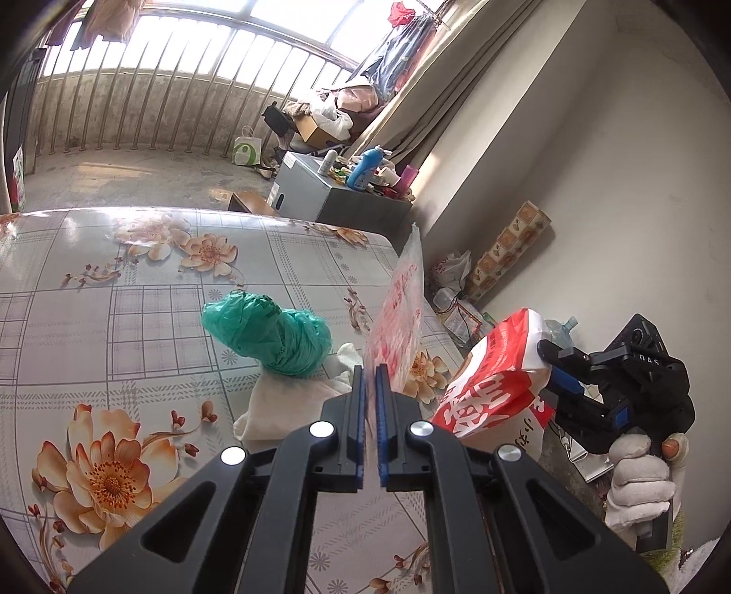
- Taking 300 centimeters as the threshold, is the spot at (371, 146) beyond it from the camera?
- no
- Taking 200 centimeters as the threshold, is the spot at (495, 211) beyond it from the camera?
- no
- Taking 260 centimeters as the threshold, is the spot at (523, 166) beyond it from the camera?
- no
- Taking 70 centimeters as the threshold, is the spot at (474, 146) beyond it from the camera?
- yes
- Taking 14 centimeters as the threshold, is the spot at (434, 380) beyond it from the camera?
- yes
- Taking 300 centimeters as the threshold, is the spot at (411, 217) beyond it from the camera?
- no
